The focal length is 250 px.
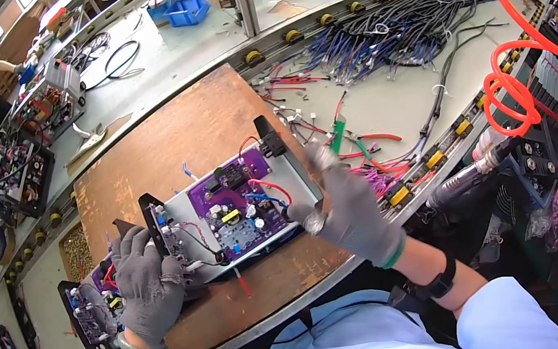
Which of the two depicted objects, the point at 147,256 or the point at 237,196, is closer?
the point at 147,256

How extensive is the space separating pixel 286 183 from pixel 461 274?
0.948 ft

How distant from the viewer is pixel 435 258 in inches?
10.01

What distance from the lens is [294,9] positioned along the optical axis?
0.699m

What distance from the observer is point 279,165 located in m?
0.391

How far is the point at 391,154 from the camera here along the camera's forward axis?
0.579 meters

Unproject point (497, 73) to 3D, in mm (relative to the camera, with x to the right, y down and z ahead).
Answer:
(219, -96, 164)

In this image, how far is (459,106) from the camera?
1.996ft

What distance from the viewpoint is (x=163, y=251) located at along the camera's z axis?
0.300 m

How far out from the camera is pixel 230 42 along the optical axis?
2.216 ft

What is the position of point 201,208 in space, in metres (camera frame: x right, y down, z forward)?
(-0.119, 0.054, 0.371)

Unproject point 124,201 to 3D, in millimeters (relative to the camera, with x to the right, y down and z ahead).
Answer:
(-394, 76, 552)

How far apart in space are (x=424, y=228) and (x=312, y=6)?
753mm

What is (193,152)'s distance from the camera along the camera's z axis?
1.865 ft

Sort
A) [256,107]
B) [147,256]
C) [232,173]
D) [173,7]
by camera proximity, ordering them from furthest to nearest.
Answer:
[173,7] > [256,107] > [232,173] > [147,256]

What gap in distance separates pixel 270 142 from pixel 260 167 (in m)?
0.060

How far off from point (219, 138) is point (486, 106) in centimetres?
53.4

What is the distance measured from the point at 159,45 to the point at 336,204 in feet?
2.730

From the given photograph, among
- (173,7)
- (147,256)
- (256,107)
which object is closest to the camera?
(147,256)

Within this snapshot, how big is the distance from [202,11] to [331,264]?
2.801 feet

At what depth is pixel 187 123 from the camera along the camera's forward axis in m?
0.598

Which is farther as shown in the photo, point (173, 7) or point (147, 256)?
point (173, 7)
